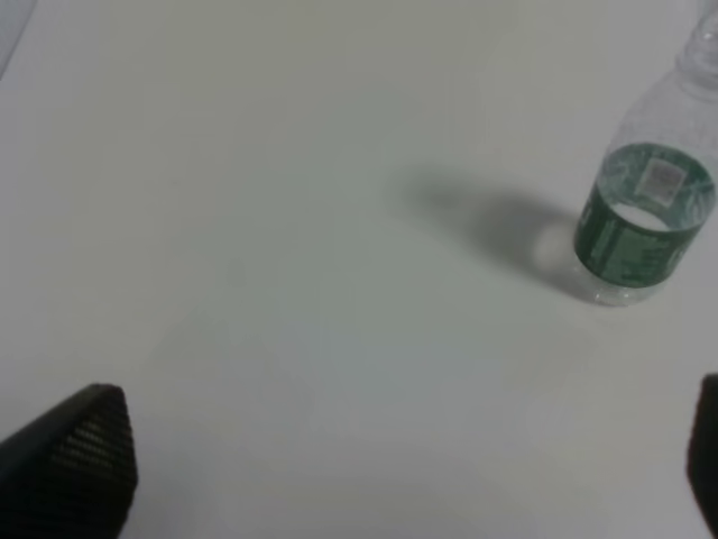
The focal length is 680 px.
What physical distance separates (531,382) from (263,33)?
35.5 cm

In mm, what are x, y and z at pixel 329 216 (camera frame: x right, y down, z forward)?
(-23, -37, 433)

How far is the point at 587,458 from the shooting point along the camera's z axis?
33.8 cm

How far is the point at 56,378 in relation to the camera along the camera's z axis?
35.9cm

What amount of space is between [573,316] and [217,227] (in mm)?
222

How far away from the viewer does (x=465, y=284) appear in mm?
402

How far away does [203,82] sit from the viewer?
20.19 inches

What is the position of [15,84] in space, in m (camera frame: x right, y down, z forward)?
(-0.260, -0.140, 0.511)

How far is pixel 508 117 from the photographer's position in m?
0.488

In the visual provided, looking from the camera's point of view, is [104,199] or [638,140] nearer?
[638,140]

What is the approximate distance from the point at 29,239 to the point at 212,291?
0.121 meters

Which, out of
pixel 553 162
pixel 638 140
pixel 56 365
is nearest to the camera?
pixel 638 140

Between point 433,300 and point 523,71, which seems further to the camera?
point 523,71

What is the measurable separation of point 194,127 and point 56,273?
5.66 inches

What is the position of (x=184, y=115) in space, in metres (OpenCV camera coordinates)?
(-0.130, -0.114, 0.491)

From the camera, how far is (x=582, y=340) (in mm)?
380

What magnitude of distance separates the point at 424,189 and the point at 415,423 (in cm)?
16.6

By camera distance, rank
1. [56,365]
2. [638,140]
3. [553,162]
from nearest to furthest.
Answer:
[638,140], [56,365], [553,162]

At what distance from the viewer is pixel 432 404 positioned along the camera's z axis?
354 millimetres

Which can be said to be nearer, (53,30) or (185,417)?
(185,417)

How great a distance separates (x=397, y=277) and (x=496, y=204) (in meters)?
0.088

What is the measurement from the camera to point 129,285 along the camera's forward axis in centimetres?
39.8

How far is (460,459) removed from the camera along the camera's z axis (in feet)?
1.103
